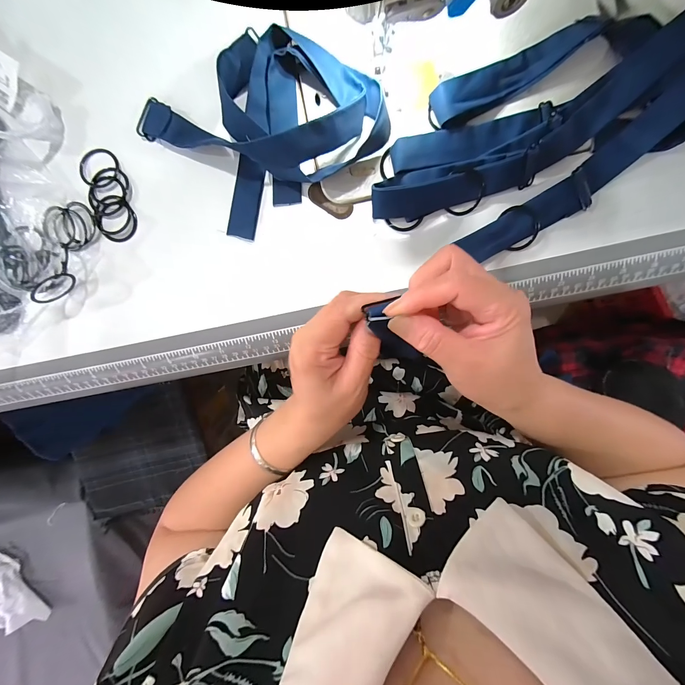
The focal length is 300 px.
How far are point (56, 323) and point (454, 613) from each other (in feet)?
1.264

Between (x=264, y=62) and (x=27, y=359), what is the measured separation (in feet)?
1.109

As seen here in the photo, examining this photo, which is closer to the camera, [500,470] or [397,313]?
[397,313]

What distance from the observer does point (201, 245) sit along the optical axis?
0.260 metres

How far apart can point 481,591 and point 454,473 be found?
0.234 ft

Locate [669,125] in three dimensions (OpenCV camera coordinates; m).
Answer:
(0.242, -0.161, 0.221)

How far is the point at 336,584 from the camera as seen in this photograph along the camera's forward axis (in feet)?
0.567

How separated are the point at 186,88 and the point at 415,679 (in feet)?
1.438

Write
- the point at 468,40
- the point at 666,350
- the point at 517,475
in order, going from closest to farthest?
the point at 517,475 < the point at 468,40 < the point at 666,350

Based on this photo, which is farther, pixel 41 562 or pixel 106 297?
pixel 41 562

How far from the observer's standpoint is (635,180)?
0.236 meters

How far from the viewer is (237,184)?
256mm

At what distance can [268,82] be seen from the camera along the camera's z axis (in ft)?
0.790

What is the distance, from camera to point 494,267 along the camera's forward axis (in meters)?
0.251

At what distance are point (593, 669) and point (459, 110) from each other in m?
0.330

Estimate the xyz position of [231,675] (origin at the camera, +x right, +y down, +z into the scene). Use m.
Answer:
(-0.056, 0.167, 0.149)

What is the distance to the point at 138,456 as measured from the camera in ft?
2.021

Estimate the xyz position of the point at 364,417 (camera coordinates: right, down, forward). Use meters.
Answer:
(0.026, 0.091, 0.363)

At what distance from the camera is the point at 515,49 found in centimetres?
23.6

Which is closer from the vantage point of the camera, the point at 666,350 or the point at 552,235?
the point at 552,235

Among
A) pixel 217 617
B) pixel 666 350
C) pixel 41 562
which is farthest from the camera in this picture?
pixel 41 562

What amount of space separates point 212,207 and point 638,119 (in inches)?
13.48

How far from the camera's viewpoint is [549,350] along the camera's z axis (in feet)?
1.787
